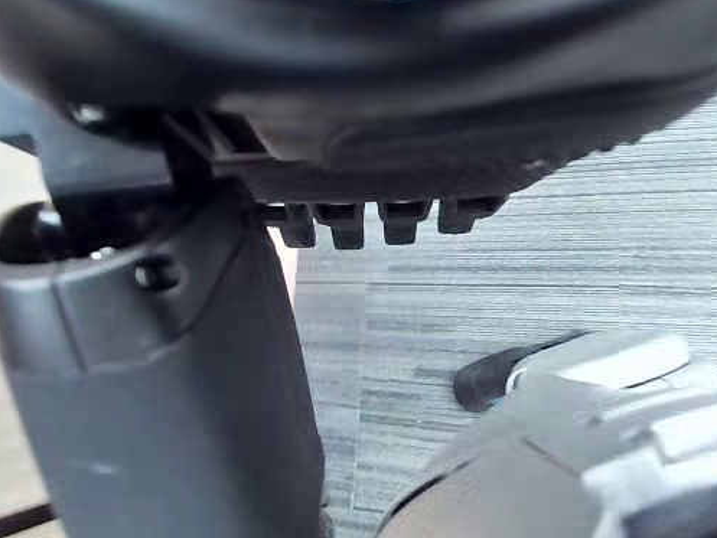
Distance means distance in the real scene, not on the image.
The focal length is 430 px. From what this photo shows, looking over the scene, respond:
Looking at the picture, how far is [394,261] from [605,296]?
275 millimetres

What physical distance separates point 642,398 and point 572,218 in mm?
504

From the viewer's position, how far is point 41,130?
0.167ft

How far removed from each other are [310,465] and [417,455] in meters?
0.553

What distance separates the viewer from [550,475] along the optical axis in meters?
0.078

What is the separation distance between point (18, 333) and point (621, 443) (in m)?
0.089

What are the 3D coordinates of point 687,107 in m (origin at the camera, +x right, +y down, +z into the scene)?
(0.041, -0.020, 0.056)

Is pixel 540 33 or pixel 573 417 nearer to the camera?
pixel 540 33

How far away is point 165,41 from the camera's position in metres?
0.042

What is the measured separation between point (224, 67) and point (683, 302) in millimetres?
629

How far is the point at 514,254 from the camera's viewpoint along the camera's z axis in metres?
0.593

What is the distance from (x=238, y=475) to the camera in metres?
0.056

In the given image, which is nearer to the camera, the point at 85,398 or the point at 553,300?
the point at 85,398

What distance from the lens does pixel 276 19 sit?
0.042 metres

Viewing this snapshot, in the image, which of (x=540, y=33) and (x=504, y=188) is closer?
(x=540, y=33)

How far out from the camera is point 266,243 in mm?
68

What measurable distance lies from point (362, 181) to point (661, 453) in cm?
6.3

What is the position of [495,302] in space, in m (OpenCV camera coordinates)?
(0.184, 0.045, 0.588)

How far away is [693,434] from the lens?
0.068 metres

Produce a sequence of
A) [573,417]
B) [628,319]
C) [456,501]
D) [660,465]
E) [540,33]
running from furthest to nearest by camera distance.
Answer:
1. [628,319]
2. [573,417]
3. [456,501]
4. [660,465]
5. [540,33]

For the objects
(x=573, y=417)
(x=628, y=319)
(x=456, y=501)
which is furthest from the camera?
(x=628, y=319)

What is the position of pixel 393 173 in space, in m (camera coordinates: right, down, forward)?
(0.006, -0.015, 0.072)

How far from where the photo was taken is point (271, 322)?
0.221 ft
